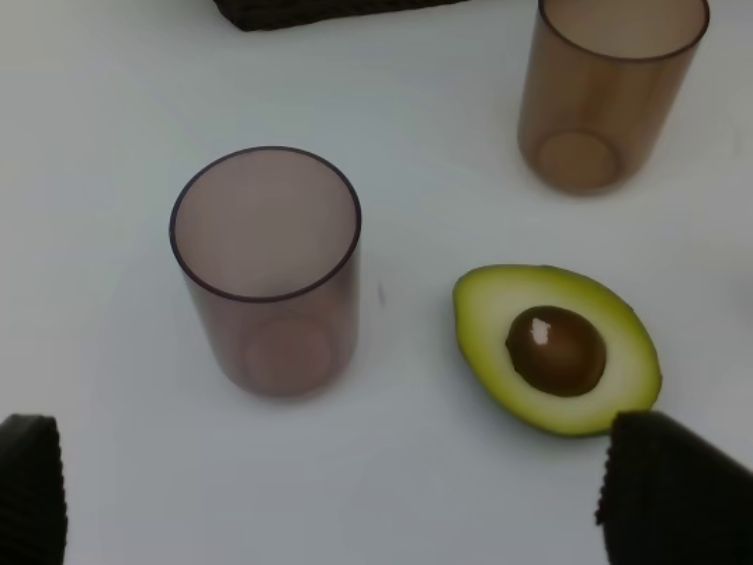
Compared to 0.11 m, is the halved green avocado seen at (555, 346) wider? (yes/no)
no
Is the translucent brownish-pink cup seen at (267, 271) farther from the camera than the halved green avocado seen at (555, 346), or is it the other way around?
the translucent brownish-pink cup
